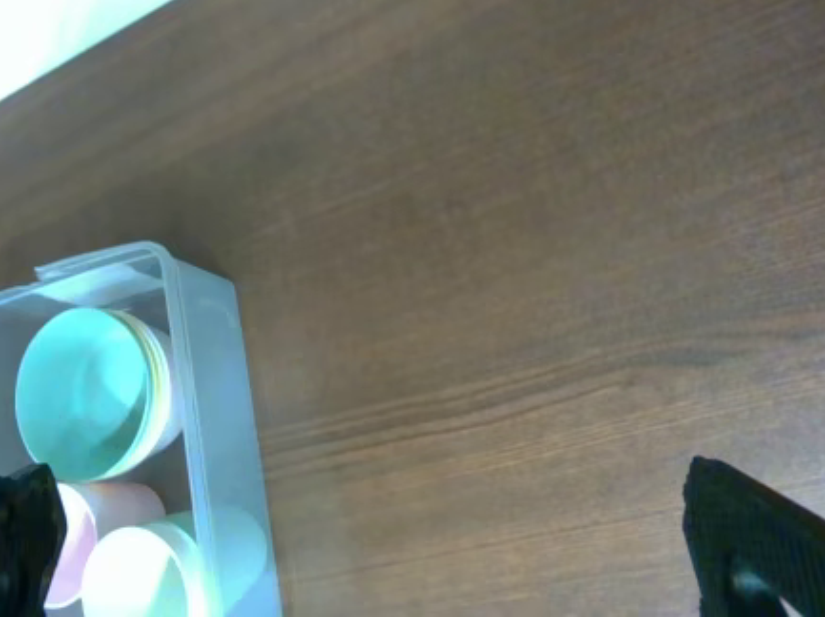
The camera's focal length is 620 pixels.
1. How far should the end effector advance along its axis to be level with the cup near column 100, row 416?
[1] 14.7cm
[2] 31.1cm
[2] 31.1cm
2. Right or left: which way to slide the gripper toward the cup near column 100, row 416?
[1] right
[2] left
[2] left
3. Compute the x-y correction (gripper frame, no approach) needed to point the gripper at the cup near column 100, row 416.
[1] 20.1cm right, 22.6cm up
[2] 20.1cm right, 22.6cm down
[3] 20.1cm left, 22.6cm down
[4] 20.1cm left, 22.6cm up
[3] 20.1cm left, 22.6cm down
